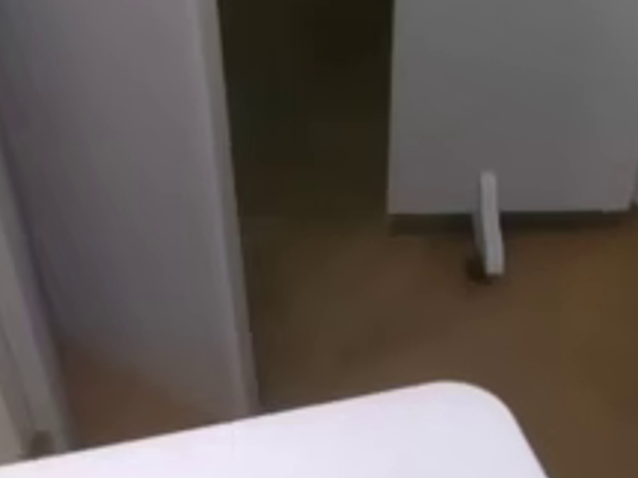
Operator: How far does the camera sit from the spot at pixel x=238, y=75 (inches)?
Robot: ~82.4 inches
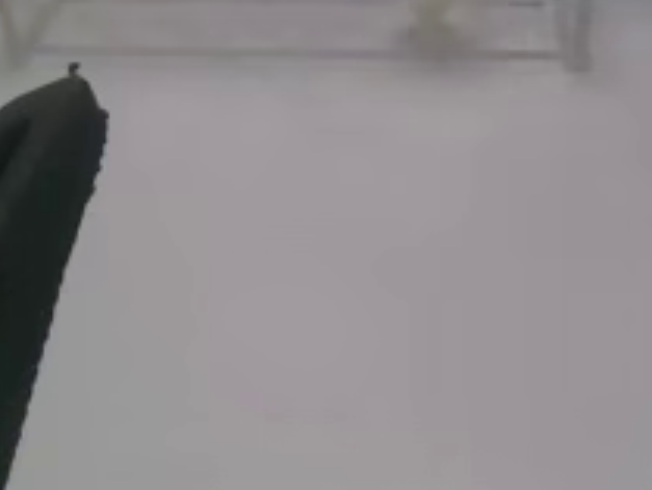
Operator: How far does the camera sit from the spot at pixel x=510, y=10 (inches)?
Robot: ~16.7 inches
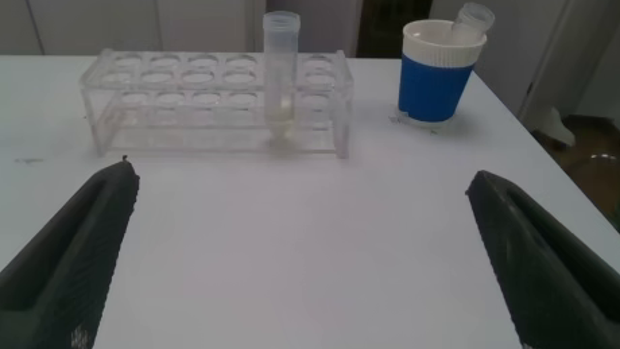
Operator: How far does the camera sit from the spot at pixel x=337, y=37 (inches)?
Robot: ~49.7 inches
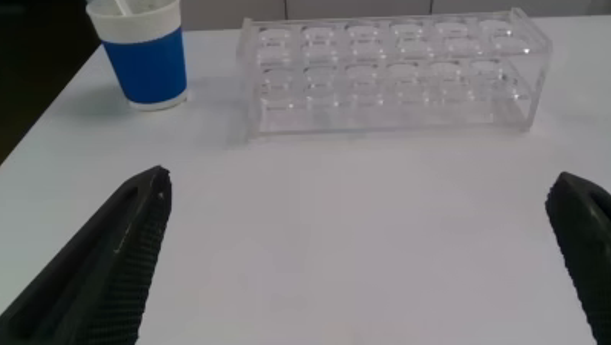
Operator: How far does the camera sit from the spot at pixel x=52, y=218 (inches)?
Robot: ~13.8 inches
